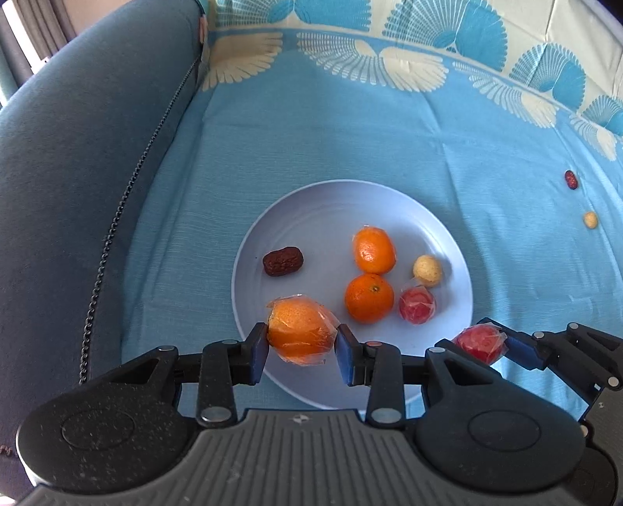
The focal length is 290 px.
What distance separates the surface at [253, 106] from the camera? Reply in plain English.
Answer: I'd say 339 millimetres.
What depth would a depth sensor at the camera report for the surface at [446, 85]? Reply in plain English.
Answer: 384 millimetres, roughly.
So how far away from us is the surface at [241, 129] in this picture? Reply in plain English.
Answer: It's 317 millimetres away.
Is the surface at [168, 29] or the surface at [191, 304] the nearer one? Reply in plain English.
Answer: That would be the surface at [191, 304].
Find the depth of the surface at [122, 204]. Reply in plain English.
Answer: I'd estimate 232 millimetres.
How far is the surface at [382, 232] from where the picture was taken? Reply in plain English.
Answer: 232 millimetres from the camera.
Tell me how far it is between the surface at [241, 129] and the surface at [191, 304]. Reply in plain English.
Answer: That's roughly 215 millimetres.
